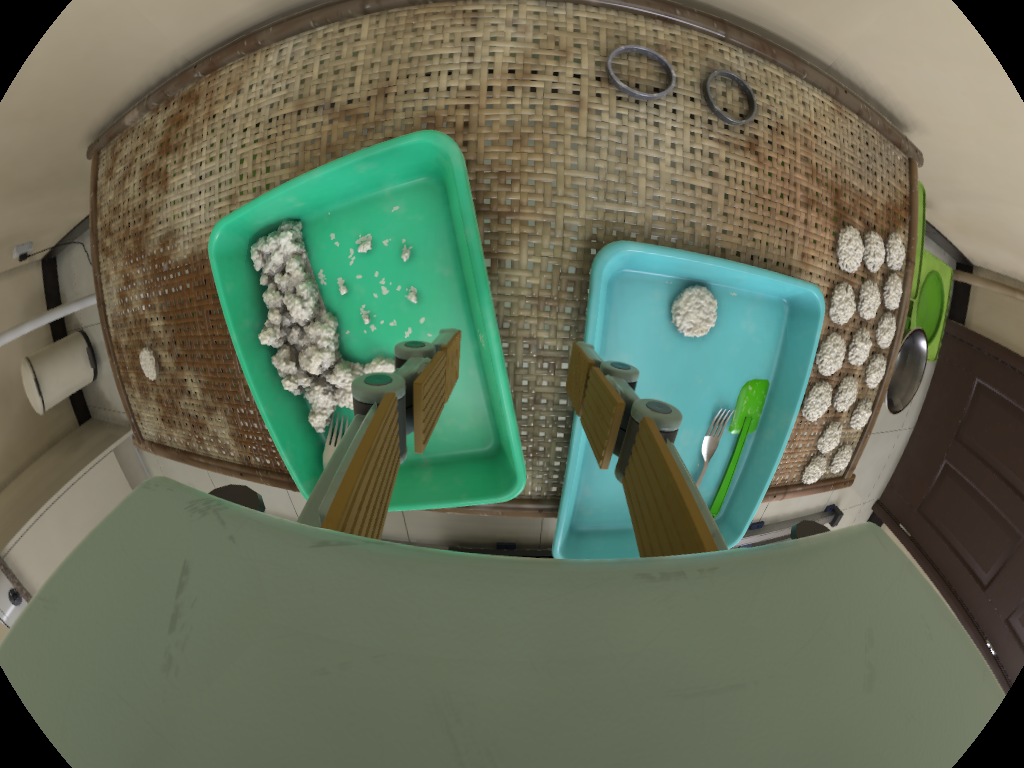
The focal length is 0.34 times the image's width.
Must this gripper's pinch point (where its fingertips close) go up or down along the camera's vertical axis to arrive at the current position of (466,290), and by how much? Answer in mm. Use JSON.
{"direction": "up", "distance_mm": 77}

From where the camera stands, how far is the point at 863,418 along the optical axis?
1.165ft

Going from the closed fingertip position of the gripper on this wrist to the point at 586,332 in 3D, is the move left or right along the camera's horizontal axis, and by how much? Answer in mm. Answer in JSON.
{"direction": "right", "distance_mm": 61}

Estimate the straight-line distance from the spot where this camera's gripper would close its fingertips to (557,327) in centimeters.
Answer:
14.7

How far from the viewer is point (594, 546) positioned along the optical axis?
40.8 cm

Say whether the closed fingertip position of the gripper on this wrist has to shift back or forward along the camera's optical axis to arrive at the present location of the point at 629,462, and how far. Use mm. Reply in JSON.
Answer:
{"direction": "back", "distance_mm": 72}

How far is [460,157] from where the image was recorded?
214 millimetres

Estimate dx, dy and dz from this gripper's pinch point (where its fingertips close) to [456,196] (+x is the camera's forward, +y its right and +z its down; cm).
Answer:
(3.2, -4.3, -13.1)

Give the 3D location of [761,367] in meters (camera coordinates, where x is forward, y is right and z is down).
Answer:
(0.339, 0.291, -0.019)

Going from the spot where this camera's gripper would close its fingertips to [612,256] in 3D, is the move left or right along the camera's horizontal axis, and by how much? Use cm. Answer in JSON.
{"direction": "right", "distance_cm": 8.0}

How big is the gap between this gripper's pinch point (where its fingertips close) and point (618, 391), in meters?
0.069

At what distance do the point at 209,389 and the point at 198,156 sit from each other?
0.313m

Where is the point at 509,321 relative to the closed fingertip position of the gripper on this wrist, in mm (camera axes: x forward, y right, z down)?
(131, -4, -53)

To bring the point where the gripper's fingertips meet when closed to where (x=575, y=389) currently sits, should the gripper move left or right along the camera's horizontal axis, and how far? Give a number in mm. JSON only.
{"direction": "right", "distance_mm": 35}

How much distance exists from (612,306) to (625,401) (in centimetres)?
19.9

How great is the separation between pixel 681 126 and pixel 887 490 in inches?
77.19

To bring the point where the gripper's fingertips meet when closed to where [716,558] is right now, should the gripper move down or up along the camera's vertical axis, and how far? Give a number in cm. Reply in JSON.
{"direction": "down", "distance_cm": 2.6}

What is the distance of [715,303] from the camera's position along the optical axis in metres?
0.305

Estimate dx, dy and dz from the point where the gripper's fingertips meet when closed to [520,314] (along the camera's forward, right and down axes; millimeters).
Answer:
(128, 6, -59)

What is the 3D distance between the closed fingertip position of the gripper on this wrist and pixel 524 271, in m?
0.148
